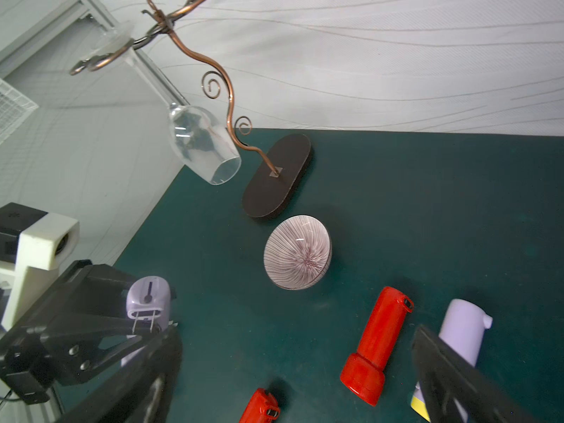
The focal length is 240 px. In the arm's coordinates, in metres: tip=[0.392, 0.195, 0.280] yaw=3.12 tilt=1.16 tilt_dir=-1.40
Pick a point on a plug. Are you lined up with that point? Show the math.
Plug: pixel (148, 298)
Going straight down, the gripper lands at: (376, 383)
Offset right in the image ≈ -0.172 m
Offset up in the image ≈ 0.054 m
Image right, in the arm's axes = (cos(yaw), sin(yaw)) = (cos(3.12), sin(3.12)) = (-1.000, 0.022)
Image up, in the arm's axes = (-sin(yaw), cos(yaw)) = (-0.022, -1.000)
Move = offset right * image right + offset up * image up = -0.172 * (-1.000, 0.022) + 0.054 * (-0.022, -1.000) = (0.171, -0.058) m
Goal = tip + move = (0.392, 0.195) + (0.171, -0.058) = (0.563, 0.137) m
Length of the move = sqrt(0.171^2 + (-0.058)^2) = 0.181 m
Lined up (within 0.02 m)? 0.181 >= 0.02, so no
